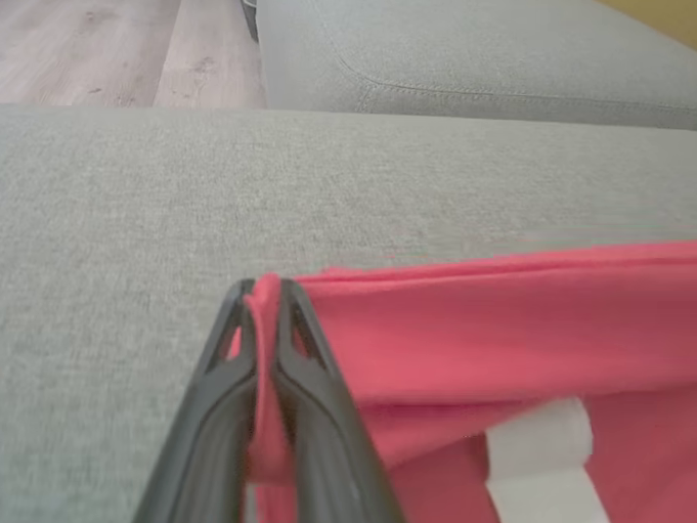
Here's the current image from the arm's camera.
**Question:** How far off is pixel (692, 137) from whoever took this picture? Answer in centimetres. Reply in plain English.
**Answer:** In camera coordinates, pixel (692, 137) has a depth of 38.7 cm.

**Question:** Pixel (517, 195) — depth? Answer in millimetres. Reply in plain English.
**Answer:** Relative to the camera, pixel (517, 195) sits at a depth of 260 mm.

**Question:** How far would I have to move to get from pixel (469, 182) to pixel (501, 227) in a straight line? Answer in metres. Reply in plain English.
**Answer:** Going straight from pixel (469, 182) to pixel (501, 227) covers 0.041 m.

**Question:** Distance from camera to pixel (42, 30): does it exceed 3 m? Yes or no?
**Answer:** no

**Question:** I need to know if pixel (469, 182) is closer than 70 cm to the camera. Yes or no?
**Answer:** yes

